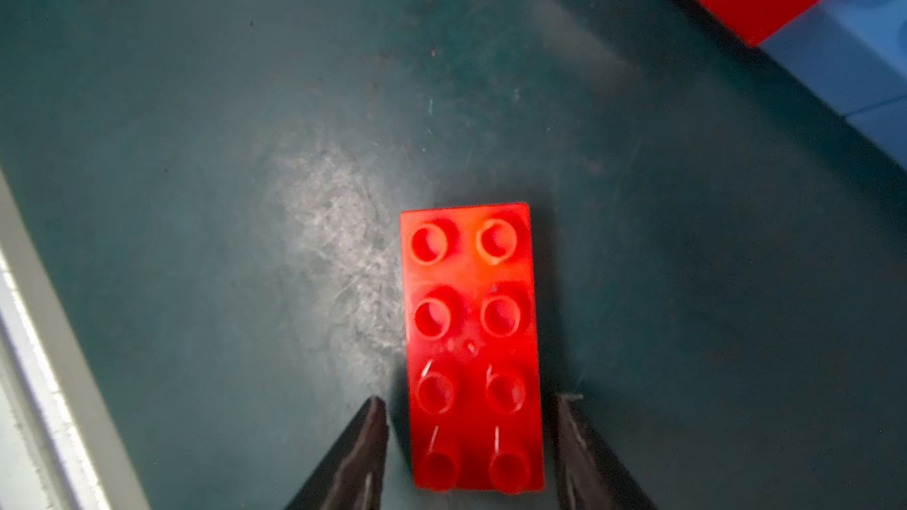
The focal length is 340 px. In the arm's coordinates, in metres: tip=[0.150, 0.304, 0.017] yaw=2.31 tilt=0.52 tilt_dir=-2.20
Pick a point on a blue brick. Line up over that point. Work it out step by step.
Blue brick: pixel (859, 46)
Going straight down, the gripper lands at: (456, 420)
Offset right in the picture ≈ 0.090 m
Offset up in the picture ≈ 0.087 m
Picture right, in the arm's axes = (cos(yaw), sin(yaw)) = (cos(2.31), sin(2.31)) = (-0.674, 0.739)
Picture up, in the arm's axes = (-sin(yaw), cos(yaw)) = (-0.739, -0.674)
Move = offset right * picture right + offset up * picture up = 0.090 * (-0.674, 0.739) + 0.087 * (-0.739, -0.674) = (-0.125, 0.008) m
New position = tip + move = (0.150, 0.304) + (-0.125, 0.008) = (0.025, 0.312) m
Length of the move = sqrt((-0.125)^2 + 0.008^2) = 0.125 m
Lined up to begin with (within 0.02 m)? 0.125 >= 0.02, so no
